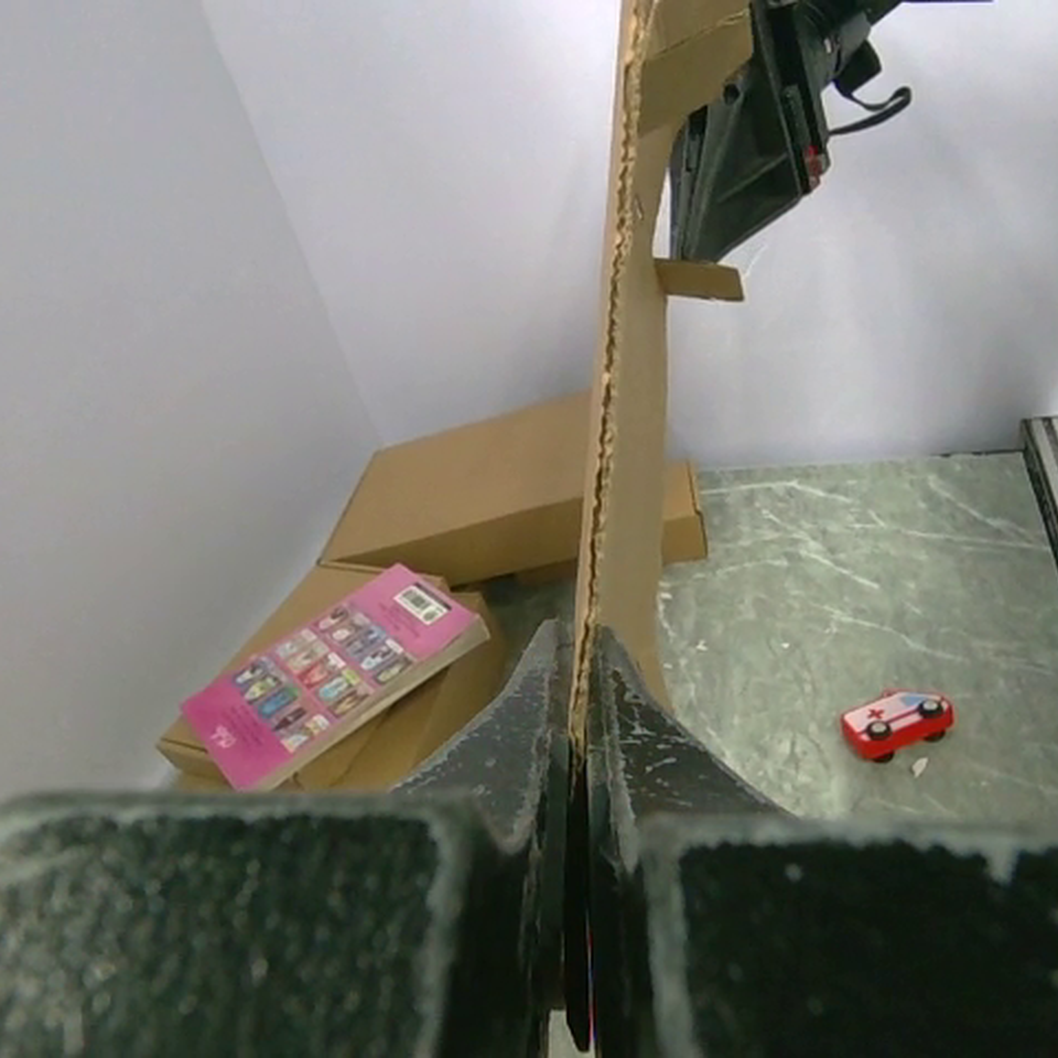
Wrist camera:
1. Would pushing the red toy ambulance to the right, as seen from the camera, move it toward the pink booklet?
no
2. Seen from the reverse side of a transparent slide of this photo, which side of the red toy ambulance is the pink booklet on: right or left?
right
